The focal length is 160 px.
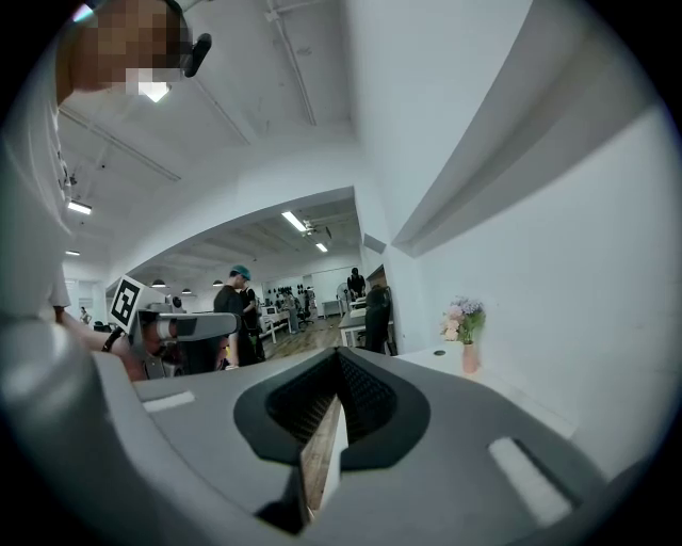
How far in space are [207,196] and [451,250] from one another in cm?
271.6

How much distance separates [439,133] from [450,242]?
50.2cm

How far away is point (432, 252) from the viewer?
88.9cm

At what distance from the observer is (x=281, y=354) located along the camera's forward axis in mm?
3243

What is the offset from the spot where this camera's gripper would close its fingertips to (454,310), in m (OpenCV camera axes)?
(0.449, 0.101, 0.427)

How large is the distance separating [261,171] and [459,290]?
2191mm

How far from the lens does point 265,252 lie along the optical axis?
5187mm

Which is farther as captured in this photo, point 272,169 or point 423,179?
point 272,169

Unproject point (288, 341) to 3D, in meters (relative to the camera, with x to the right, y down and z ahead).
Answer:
(-1.446, 1.973, 4.147)

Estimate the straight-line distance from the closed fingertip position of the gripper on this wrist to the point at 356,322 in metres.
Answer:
2.051

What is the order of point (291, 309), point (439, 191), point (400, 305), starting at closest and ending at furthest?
point (439, 191), point (400, 305), point (291, 309)

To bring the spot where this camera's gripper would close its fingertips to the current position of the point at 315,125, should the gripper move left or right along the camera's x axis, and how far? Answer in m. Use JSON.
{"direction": "left", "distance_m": 0.297}

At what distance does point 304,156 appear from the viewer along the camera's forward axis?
1561 millimetres

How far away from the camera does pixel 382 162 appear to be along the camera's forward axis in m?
0.957

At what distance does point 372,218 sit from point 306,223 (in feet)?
9.037

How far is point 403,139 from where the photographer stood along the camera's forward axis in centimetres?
55.6

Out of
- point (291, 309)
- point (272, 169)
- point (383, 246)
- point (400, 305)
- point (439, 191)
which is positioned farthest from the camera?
point (291, 309)

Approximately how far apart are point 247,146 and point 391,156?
6.866 feet

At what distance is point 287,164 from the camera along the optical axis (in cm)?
157.5

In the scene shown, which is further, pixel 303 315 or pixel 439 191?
pixel 303 315

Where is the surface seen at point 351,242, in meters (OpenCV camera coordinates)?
(0.350, -0.909, 5.043)

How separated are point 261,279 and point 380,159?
5174 mm

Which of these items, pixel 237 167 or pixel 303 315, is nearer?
pixel 237 167

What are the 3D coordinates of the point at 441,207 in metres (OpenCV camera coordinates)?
(0.484, -0.304, 0.661)

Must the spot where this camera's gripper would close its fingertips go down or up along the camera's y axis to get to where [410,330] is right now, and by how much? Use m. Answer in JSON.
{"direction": "down", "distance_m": 0.411}

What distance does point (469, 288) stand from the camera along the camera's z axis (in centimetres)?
58.3

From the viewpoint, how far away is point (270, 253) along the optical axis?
5164 mm
